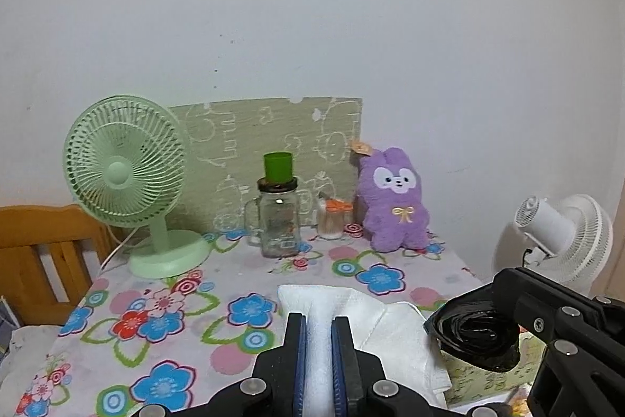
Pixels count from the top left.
Determine whether the purple plush bunny near (388, 183) is narrower than 20 centimeters. Yes.
Which sits in front relative to the camera, the green desk fan near (124, 147) or the purple plush bunny near (388, 183)? The green desk fan is closer to the camera.
